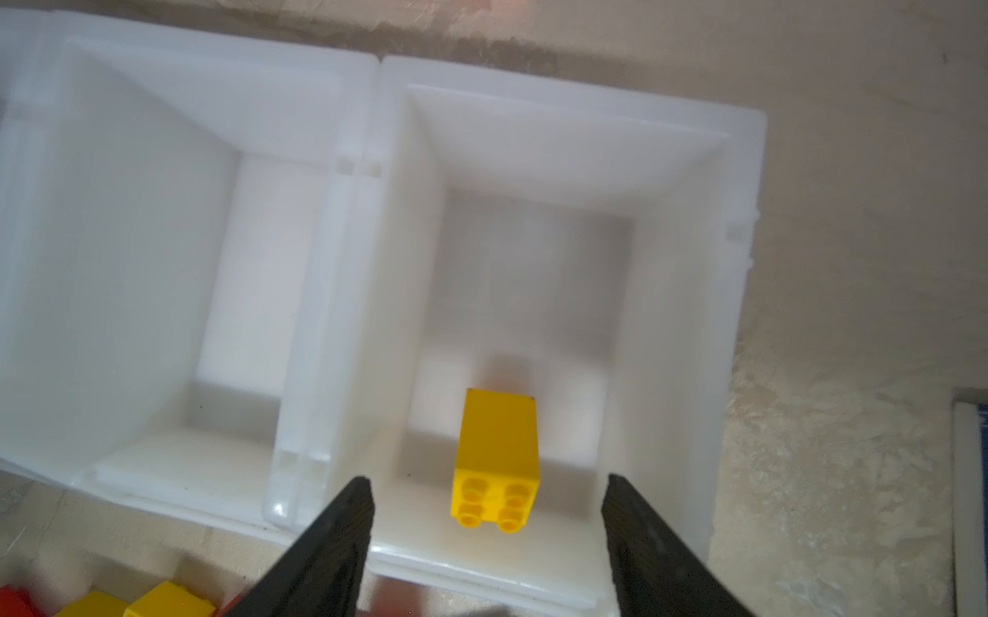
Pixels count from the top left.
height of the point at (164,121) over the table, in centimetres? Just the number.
4.8

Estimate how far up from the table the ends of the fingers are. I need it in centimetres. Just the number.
8.7

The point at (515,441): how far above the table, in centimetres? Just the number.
4.2

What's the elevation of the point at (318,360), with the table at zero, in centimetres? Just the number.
8.0

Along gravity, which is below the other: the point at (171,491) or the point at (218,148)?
point at (218,148)

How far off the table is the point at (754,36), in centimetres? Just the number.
0.0

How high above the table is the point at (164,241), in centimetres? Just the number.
3.7

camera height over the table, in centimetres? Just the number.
18.4

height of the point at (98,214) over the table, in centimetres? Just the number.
6.3

